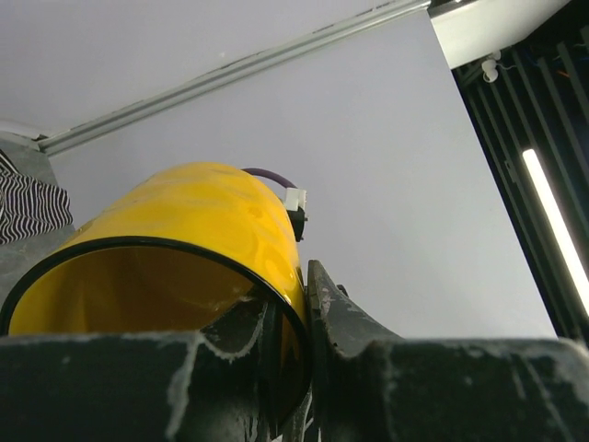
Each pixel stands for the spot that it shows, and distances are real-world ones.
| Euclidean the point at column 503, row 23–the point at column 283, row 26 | 152.7 cm |
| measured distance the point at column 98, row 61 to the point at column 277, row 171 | 40.3 cm |
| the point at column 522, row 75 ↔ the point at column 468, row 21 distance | 88.9 cm |
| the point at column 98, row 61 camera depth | 60.4 cm |
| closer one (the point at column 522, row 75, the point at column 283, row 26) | the point at column 283, row 26 |
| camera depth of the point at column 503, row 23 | 173.0 cm |
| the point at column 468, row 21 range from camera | 149.7 cm |
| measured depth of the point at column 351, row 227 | 83.4 cm |
